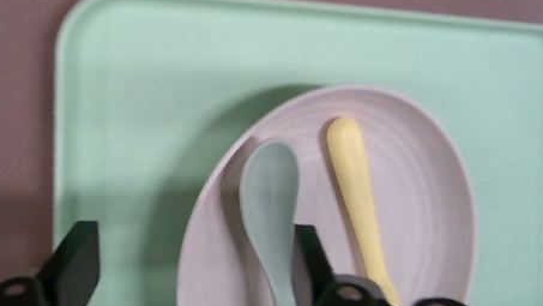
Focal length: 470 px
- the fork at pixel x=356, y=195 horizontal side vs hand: Right.
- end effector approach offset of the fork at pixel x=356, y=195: 3.8 inches.
